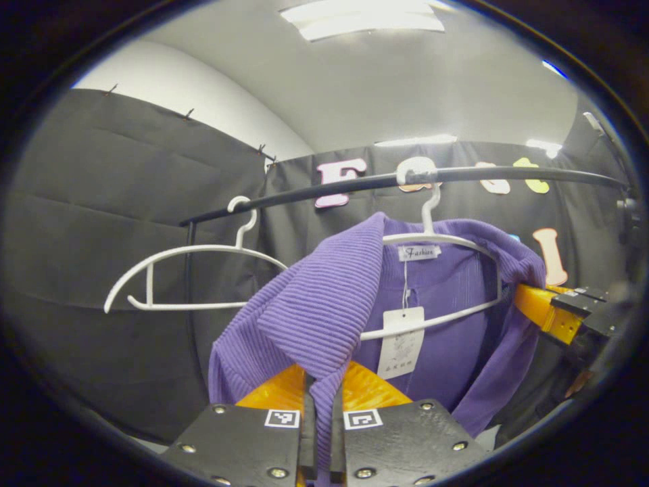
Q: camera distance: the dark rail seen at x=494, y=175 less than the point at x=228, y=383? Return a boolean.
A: False
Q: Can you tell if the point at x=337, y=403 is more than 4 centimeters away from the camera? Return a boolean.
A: True
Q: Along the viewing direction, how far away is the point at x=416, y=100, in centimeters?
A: That's 174.5 centimeters.
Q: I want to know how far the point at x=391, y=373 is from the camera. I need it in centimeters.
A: About 18.9 centimeters.
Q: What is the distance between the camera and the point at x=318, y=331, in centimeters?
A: Somewhere near 11.3 centimeters.
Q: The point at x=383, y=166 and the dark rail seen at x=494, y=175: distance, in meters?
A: Close to 0.937 meters.
